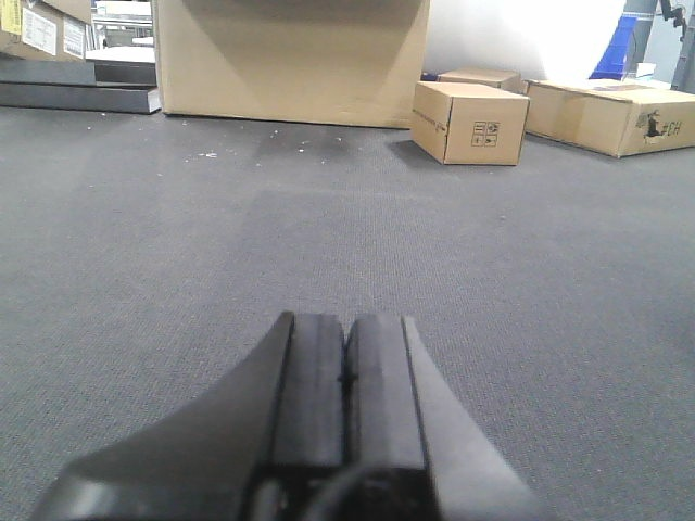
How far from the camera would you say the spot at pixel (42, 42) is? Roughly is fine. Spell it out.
One hundred one centimetres.
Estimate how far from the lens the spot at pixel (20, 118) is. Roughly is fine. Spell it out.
Eighty-seven centimetres.
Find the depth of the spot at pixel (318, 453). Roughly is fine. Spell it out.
Eight centimetres.
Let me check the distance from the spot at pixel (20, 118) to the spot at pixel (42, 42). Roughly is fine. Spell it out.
Twenty-three centimetres.
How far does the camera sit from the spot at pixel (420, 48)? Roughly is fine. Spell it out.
Ninety centimetres.
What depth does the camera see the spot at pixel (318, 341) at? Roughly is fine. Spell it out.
Eleven centimetres.
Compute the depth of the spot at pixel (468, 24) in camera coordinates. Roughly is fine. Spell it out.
One hundred two centimetres.
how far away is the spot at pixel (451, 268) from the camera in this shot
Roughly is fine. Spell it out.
Forty-six centimetres.
